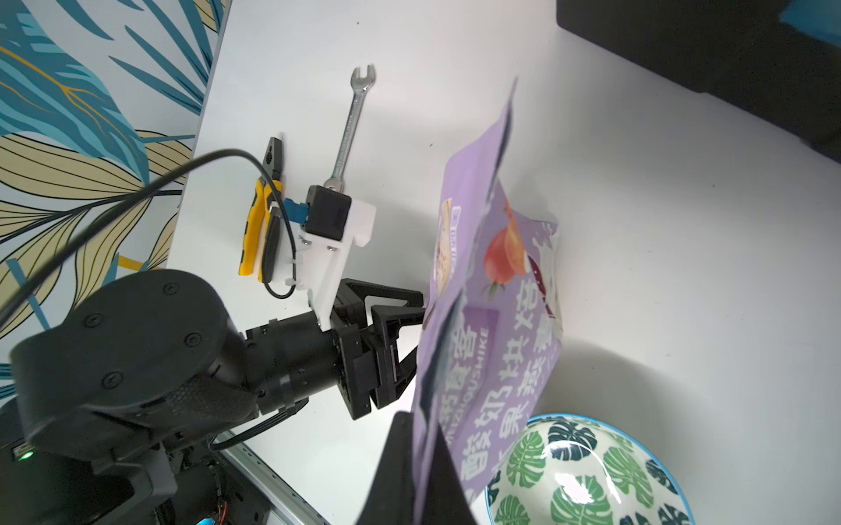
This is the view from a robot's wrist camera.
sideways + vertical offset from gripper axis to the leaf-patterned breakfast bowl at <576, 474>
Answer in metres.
right: 0.134 metres and down: 0.171 metres
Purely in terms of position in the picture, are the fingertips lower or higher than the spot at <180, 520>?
higher
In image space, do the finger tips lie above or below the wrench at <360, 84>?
below
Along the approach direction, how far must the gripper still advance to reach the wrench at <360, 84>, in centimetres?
32.9 centimetres
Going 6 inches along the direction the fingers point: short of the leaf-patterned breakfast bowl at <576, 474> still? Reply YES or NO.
NO
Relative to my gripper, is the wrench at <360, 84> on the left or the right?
left
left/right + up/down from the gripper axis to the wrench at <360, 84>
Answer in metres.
left: 0.064 metres and up: 0.103 metres
